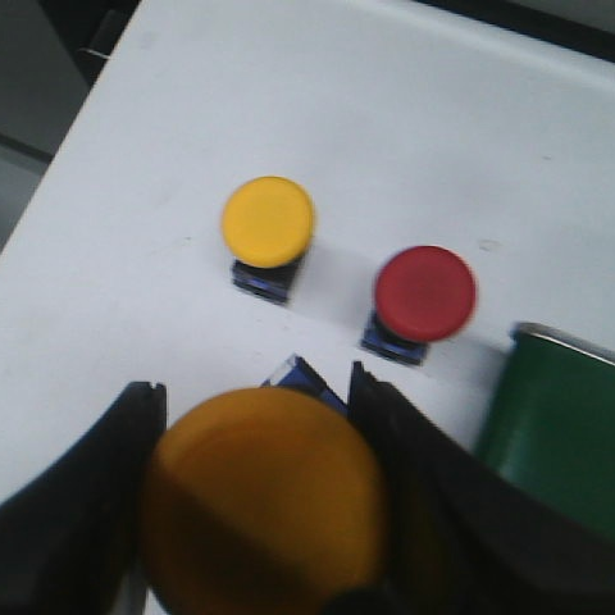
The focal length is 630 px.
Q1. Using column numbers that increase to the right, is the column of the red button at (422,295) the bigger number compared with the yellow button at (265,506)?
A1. Yes

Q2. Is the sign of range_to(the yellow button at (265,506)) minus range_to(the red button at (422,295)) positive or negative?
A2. Negative

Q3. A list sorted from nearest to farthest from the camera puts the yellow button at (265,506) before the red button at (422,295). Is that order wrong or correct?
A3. Correct

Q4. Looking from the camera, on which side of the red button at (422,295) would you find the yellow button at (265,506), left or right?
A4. Left

